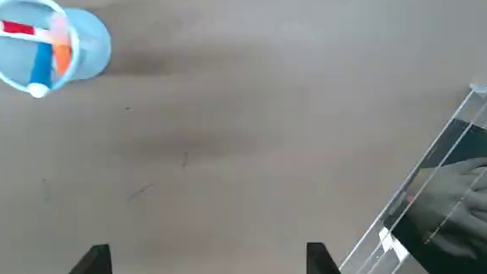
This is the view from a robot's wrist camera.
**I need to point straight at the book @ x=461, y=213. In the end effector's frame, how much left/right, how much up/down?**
25.6 centimeters right, 5.9 centimeters down

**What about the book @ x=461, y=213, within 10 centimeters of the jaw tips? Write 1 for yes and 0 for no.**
0

